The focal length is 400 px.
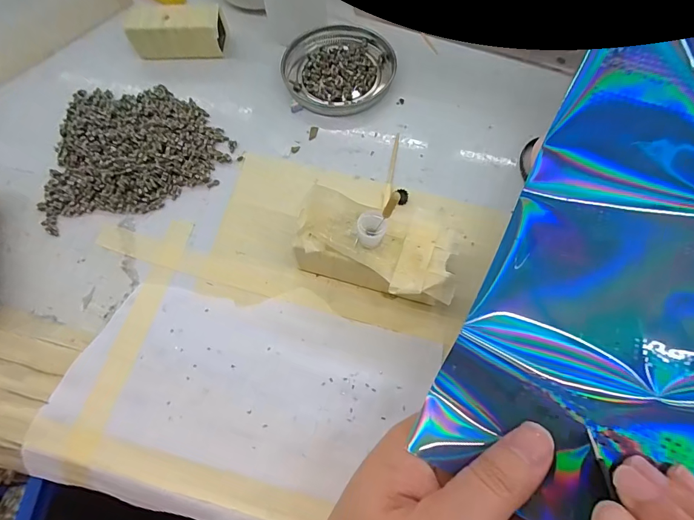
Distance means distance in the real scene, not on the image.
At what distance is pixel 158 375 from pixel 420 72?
0.840ft

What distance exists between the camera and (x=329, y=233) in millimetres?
208

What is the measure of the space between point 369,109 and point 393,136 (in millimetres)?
28

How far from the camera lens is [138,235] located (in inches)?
9.71

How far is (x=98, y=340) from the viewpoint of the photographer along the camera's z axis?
220 millimetres

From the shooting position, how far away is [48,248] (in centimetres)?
24.4

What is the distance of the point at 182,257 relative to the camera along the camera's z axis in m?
0.239

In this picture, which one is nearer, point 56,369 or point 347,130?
point 56,369

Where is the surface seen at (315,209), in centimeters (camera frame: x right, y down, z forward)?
(-1.6, -2.6, 20.5)

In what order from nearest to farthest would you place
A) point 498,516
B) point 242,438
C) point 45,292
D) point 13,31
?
point 498,516 < point 242,438 < point 45,292 < point 13,31

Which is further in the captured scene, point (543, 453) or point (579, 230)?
point (579, 230)

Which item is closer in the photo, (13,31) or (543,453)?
(543,453)

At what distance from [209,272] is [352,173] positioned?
0.351 feet

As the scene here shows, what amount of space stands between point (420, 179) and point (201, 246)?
142 mm

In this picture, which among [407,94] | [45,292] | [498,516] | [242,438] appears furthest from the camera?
[407,94]

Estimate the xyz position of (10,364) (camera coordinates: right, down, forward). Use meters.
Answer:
(-0.174, 0.054, 0.209)

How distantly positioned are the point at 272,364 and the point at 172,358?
54 millimetres

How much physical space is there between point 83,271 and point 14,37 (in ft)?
0.813

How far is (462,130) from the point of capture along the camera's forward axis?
0.274 metres

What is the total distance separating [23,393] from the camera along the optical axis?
8.13 inches

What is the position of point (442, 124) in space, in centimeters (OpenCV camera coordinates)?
(6.5, -9.3, 27.6)

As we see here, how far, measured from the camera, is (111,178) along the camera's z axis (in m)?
0.249

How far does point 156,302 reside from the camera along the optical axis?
22.9cm
